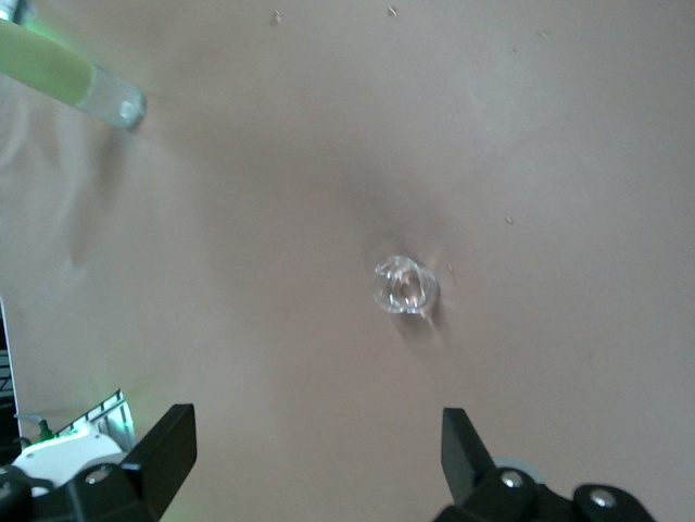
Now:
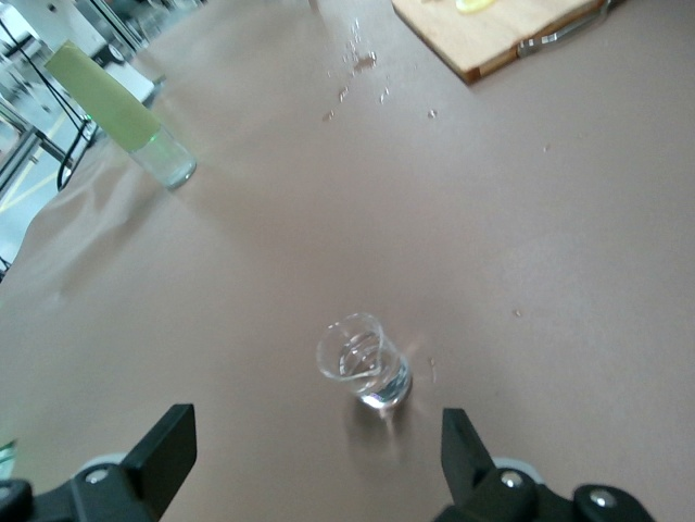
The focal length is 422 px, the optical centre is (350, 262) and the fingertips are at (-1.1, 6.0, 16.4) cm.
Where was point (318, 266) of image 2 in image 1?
[327, 199]
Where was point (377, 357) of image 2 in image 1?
[420, 284]
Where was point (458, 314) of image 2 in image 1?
[463, 228]
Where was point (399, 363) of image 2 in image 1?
[428, 279]
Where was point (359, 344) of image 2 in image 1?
[402, 275]
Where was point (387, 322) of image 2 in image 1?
[406, 243]
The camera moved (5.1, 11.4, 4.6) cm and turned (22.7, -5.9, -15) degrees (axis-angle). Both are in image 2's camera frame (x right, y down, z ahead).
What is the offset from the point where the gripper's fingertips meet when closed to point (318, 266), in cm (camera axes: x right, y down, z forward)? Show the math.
Match in image 1: (327, 199)
Lens distortion: small
Corrected for the turn = (327, 199) rotated by (-22.7, 5.9, 15) degrees = (366, 369)
Shift in y = 369 - 266 = 103 px
Pixels from centre = 369 - 262 = 107 px
Depth = (focal length * move down - pixels from centre * move ahead) / shift = (422 * 11.4 - 107 * 4.6) / 103 = (4810.8 - 492.2) / 103 = 4318.6 / 103 = 41.9 cm
Right of the camera = (x - centre x) * depth / focal length = (318 - 350) * 41.9 / 422 = -3.2 cm
Down from the camera = (y - centre y) * depth / focal length = (266 - 262) * 41.9 / 422 = 0.4 cm
Offset = (right, down, depth) - fingertips = (-3.2, 0.4, 41.9) - (-1.1, 6.0, 16.4) = (-2.1, -5.6, 25.5) cm
Between the fingers? no
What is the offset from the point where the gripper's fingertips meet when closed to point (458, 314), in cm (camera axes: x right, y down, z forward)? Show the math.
Match in image 1: (463, 228)
Lens distortion: small
Corrected for the turn = (463, 228) rotated by (-22.7, 5.9, 15) degrees = (502, 441)
Shift in y = 441 - 314 = 127 px
Pixels from centre = 441 - 262 = 179 px
Depth = (focal length * move down - pixels from centre * move ahead) / shift = (422 * 11.4 - 179 * 4.6) / 127 = (4810.8 - 823.4) / 127 = 3987.4 / 127 = 31.4 cm
Right of the camera = (x - centre x) * depth / focal length = (458 - 350) * 31.4 / 422 = 8.0 cm
Down from the camera = (y - centre y) * depth / focal length = (314 - 262) * 31.4 / 422 = 3.9 cm
Offset = (right, down, depth) - fingertips = (8.0, 3.9, 31.4) - (-1.1, 6.0, 16.4) = (9.1, -2.1, 15.0) cm
Between the fingers? no
